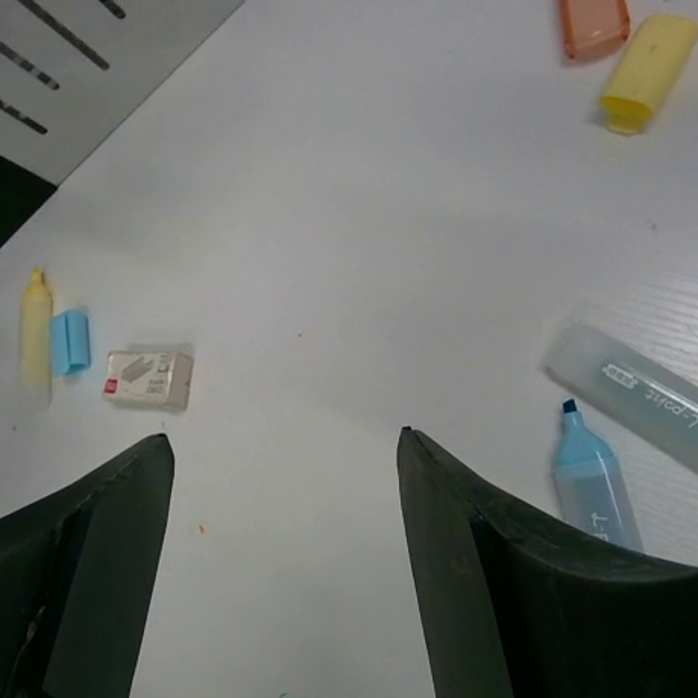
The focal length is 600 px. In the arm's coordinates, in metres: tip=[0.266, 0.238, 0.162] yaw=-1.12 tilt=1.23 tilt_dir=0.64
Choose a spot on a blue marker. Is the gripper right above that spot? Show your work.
Blue marker: pixel (595, 483)
Where the gripper would land: (443, 494)
Offset right in the image ≈ 0.062 m
Offset up in the image ≈ -0.001 m
Image right, in the arm's axes = (cos(yaw), sin(yaw)) = (cos(-1.12), sin(-1.12)) = (0.436, -0.900)
Image up, in the arm's axes = (-sin(yaw), cos(yaw)) = (0.900, 0.436)
Move = offset right · image right + offset up · image up = 0.062 · (0.436, -0.900) + (-0.001) · (0.900, 0.436) = (0.026, -0.056) m
Goal = tip + move = (0.266, 0.238) + (0.026, -0.056) = (0.292, 0.182) m
Length of the move = √(0.026² + (-0.056)²) = 0.062 m
Lined up (within 0.02 m)? 0.062 ≥ 0.02, so no
